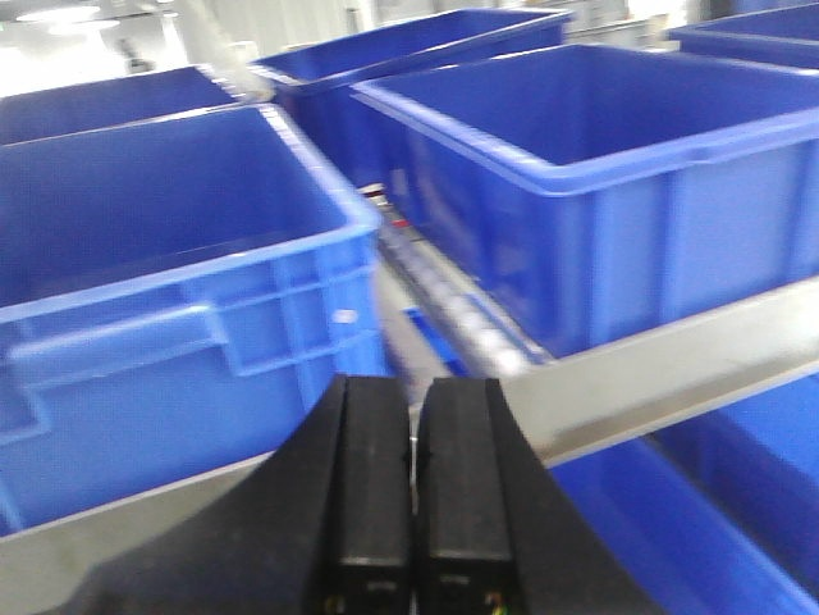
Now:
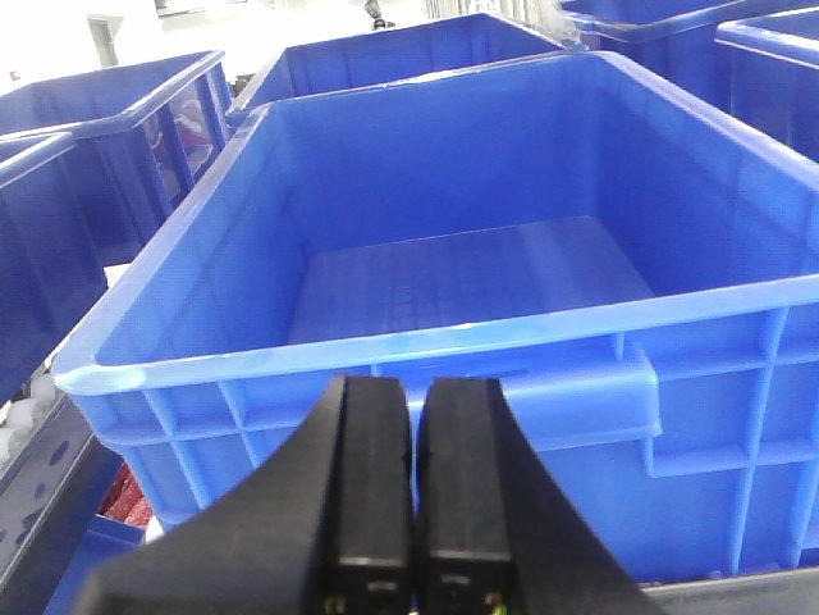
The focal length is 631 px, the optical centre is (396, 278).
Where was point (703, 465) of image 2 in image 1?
[265, 364]
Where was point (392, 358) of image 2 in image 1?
[30, 315]
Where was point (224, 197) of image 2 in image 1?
out of view
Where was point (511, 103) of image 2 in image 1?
[198, 144]
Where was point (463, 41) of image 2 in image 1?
[177, 91]
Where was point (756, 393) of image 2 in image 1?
[285, 314]
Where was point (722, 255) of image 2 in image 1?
hidden
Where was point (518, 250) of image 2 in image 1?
hidden
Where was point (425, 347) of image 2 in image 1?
[56, 307]
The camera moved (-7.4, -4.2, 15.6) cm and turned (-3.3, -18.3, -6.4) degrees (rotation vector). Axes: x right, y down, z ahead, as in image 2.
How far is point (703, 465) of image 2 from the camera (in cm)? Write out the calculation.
Same point in image 1: (265, 364)
Lens distortion: small
With the camera's turn undone = (265, 364) rotated by (3.3, 18.3, 6.4) degrees = (462, 322)
Parallax in x = 462 - 703 = -241 px
Pixels from centre = 462 - 396 = 66 px
Depth = (focal length · move right - pixels from centre · move ahead) / parallax = (631 · (-7.4) - 66 · 15.6) / (-241) = (-4669.4 - 1029.6) / (-241) = -5699 / (-241) = 23.6 cm
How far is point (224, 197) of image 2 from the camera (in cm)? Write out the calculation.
Same point in image 1: out of view, so can't triangulate
Depth ≈ 41.6 cm
